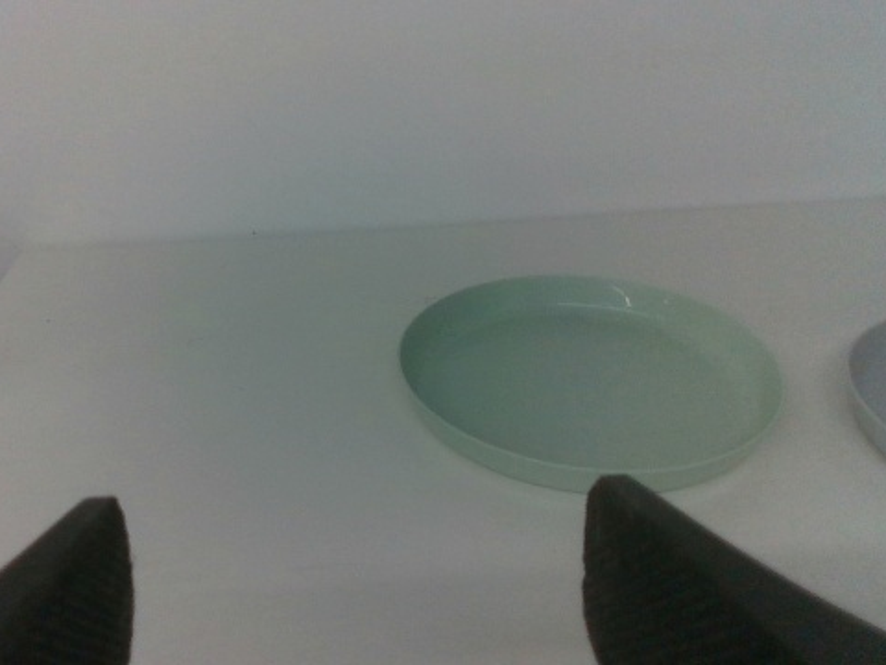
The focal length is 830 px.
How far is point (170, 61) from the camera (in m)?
0.566
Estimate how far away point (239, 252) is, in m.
0.609
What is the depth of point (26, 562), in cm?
9.4
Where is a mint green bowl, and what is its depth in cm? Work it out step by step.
Pixel: (584, 377)
Endpoints: (408, 383), (779, 383)
Apparent size = 779 - 408 = 371 px
Physical size ≈ 17.9 cm
Depth = focal length × physical size / apparent size = 830 × 17.9 / 371 = 40.0 cm
